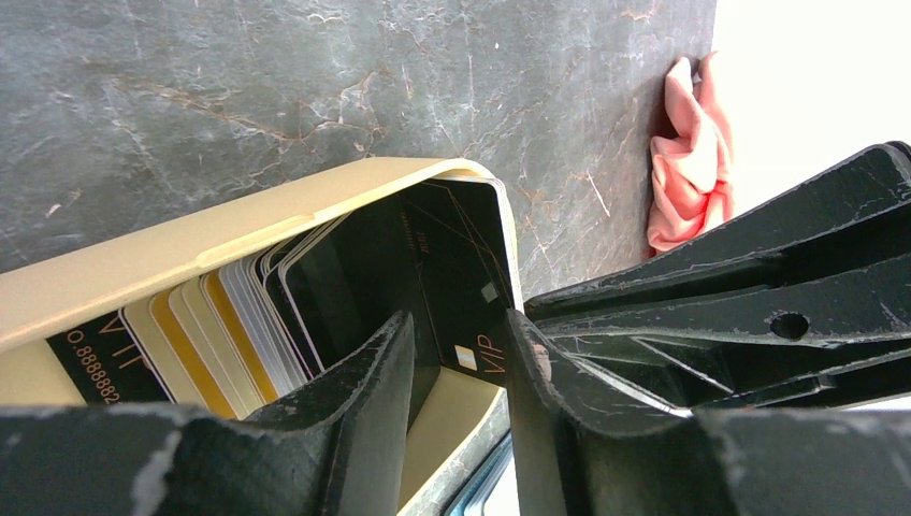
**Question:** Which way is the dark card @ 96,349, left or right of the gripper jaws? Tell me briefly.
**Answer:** Left for the dark card @ 96,349.

